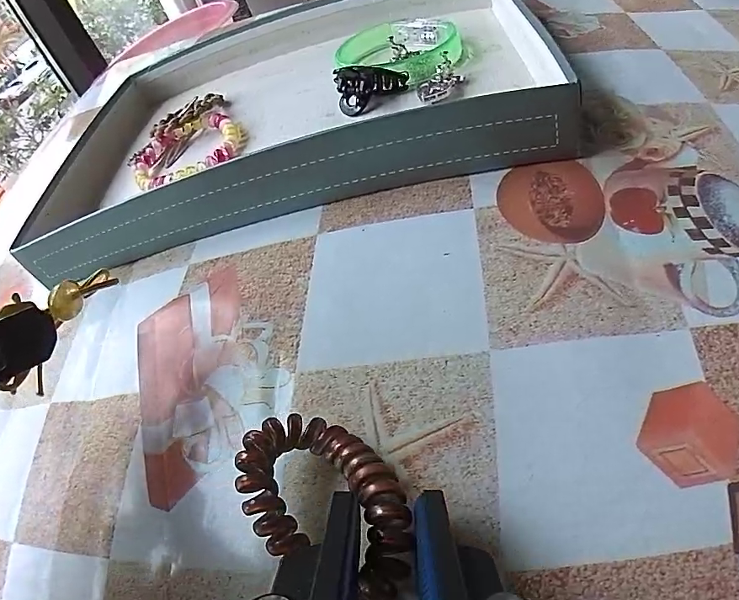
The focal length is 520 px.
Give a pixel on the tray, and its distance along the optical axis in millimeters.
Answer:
[311, 174], 208 millimeters

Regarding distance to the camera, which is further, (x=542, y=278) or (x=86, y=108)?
(x=86, y=108)

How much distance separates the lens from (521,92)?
0.176 m

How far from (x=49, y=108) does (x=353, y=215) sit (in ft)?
3.894

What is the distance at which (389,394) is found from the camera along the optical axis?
0.153 meters

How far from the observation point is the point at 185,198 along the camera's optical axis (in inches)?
8.41

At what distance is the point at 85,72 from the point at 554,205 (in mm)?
1275

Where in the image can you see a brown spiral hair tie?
(311,456)

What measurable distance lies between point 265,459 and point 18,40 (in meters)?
1.290

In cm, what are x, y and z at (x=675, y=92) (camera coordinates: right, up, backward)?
(15.1, 11.1, -21.4)

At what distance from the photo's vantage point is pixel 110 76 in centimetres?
49.8

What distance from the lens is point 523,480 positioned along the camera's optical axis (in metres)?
0.124

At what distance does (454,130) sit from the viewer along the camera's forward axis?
0.626 feet

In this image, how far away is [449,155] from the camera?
0.658 ft

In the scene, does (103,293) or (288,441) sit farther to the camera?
(103,293)

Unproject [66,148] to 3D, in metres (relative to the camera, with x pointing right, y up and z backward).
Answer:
(-0.267, 0.145, -0.393)

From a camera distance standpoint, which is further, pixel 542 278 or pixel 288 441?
pixel 542 278

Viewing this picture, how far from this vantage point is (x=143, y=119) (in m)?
0.368

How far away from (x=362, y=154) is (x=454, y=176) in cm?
3.9
